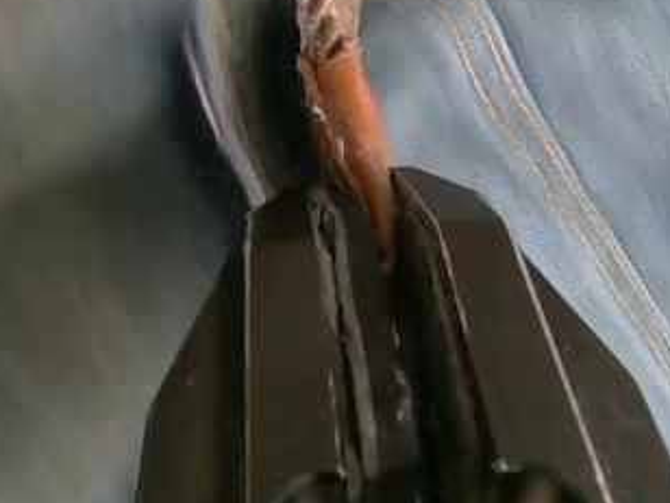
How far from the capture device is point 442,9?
13.6 cm

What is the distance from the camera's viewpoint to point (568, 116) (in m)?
0.17

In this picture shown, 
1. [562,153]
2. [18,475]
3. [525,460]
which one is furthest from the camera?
[562,153]

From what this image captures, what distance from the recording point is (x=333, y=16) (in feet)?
0.32

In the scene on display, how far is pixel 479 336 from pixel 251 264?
0.068ft

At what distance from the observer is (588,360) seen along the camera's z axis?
0.07 m

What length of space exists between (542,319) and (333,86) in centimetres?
4.1

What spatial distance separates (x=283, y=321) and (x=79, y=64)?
0.149 ft

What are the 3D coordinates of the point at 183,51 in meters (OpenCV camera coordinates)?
(-0.018, -0.024, 0.101)

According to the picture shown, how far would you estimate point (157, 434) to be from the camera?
0.06 metres

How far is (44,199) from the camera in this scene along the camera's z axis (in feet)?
0.32

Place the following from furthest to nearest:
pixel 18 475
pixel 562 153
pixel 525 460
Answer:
pixel 562 153 → pixel 18 475 → pixel 525 460

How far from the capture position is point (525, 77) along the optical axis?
15.7 cm

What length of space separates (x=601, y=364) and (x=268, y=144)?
5.6cm

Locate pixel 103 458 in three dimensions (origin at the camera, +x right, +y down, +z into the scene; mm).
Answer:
(-28, 25, 104)

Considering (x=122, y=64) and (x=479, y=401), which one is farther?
(x=122, y=64)

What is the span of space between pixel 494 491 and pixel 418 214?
26mm

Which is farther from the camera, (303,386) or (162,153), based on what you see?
(162,153)

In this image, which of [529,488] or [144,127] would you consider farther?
[144,127]

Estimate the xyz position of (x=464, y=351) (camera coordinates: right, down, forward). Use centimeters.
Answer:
(0.9, 0.7, 6.5)

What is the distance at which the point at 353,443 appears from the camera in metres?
0.06

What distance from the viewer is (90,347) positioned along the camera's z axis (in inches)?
4.03
